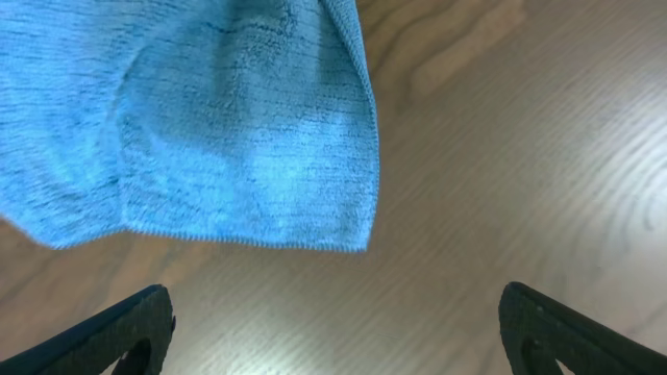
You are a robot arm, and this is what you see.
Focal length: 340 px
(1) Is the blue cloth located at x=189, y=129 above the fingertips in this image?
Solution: yes
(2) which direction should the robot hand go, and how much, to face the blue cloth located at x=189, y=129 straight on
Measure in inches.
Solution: 3.1 inches left and 0.9 inches up
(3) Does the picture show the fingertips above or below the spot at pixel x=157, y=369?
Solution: above
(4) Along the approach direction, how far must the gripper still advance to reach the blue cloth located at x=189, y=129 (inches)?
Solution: approximately 4.3 inches
